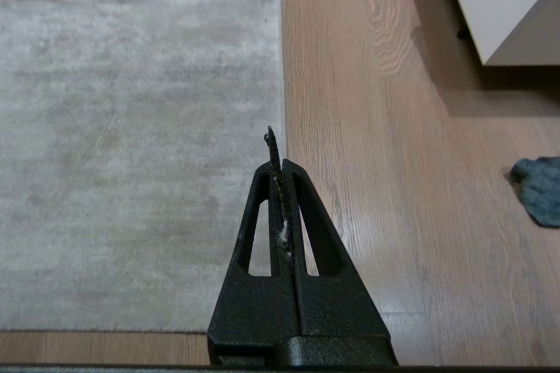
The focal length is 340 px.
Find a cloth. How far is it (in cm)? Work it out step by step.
Position in the image: (546, 190)
Endpoints: (543, 156), (545, 227)
Span in the image = √((545 - 543)² + (227 - 156)²) = 71 px
Actual span ≈ 16.1 cm
Depth = focal length · actual span / span in the image = 340 · 16.1 / 71 = 77.1 cm
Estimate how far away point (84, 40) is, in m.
0.978
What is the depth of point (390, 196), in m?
0.778
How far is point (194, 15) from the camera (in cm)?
102.0
